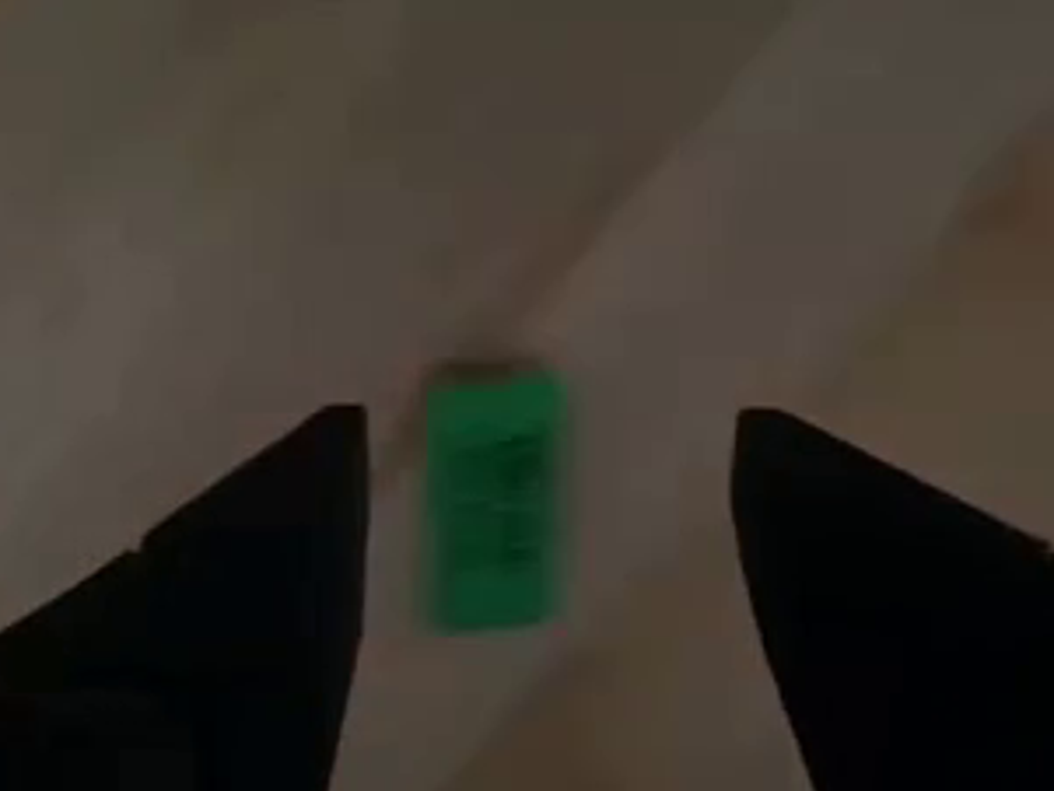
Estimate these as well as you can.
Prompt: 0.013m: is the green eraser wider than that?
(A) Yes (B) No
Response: A

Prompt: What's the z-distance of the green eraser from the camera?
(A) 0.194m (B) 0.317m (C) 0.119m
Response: A

